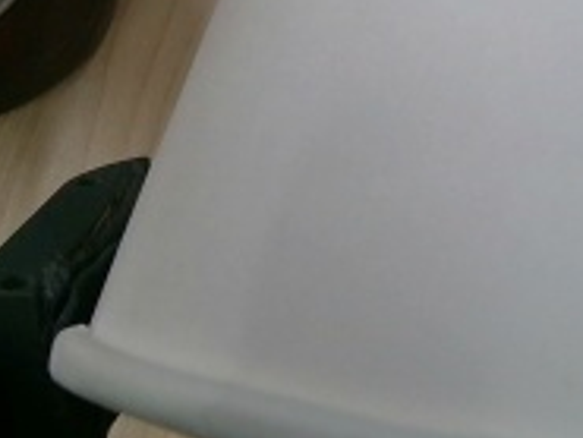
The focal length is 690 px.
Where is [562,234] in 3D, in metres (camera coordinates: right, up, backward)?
(0.024, -0.001, -0.060)

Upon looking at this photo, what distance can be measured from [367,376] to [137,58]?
0.189 meters

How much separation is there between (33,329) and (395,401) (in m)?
0.041

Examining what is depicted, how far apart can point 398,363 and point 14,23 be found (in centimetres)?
19.4

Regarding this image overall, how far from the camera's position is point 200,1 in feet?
0.782

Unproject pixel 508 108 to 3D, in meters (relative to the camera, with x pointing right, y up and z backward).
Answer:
(0.021, 0.010, -0.063)

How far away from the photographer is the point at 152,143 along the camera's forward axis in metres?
0.218

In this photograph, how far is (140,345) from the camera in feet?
0.235

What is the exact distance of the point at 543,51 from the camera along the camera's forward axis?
0.064m

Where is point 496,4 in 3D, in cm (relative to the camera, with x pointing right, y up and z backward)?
(2.0, 2.1, -6.6)

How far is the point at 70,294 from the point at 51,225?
1.2cm

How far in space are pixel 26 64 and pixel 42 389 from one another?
15.6cm

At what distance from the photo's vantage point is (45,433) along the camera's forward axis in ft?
0.267

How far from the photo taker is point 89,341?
7.3cm

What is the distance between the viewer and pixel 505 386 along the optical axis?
0.058 metres

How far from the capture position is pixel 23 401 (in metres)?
0.081

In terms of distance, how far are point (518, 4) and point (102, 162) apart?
0.169 metres

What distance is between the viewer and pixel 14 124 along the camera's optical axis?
21.5cm
